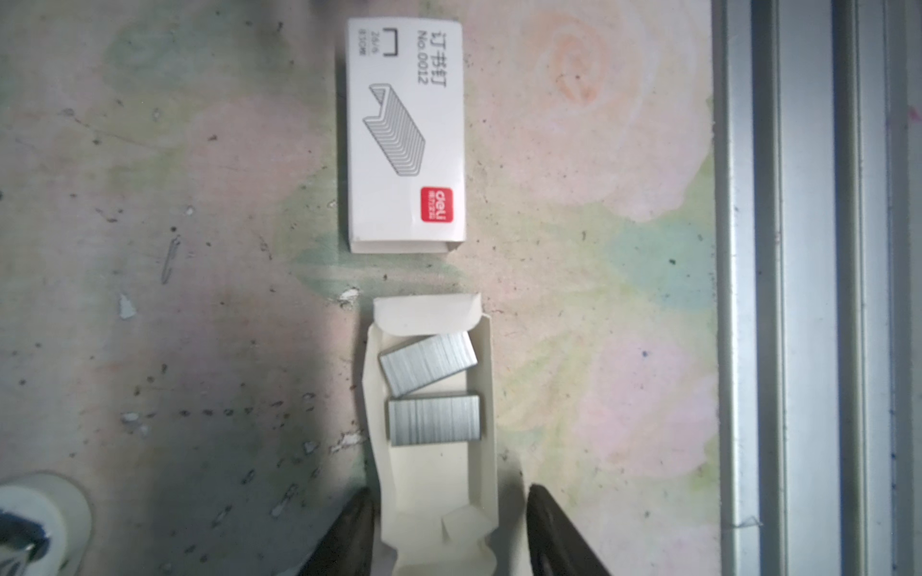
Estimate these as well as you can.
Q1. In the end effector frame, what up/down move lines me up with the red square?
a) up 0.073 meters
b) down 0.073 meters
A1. a)

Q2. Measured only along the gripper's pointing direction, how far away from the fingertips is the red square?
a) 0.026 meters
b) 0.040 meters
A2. a)

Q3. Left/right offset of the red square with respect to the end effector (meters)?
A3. left 0.002 meters

